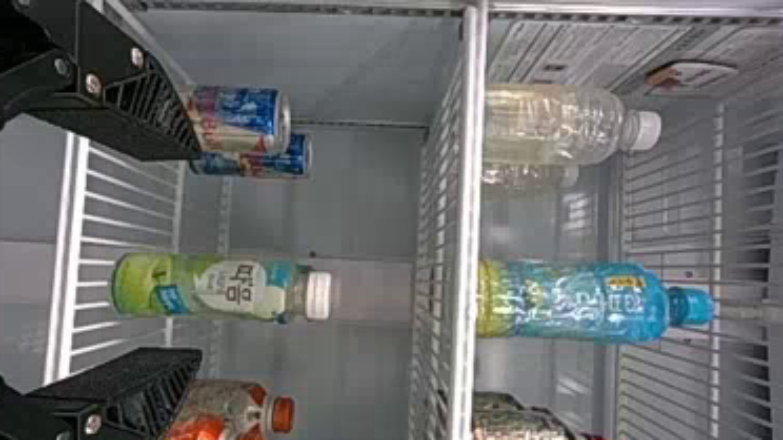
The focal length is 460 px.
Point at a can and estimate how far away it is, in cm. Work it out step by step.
Position in the image: (238, 116)
Endpoints: (238, 89), (238, 152)
Span in pixels = 152 - 89 = 63 px
Physical span ~ 5.0 cm
Distance = focal length * physical span / span in pixels = 460 * 5.0 / 63 = 36.5 cm
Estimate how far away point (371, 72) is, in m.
0.479
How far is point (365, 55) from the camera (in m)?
0.440
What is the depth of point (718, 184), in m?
0.471
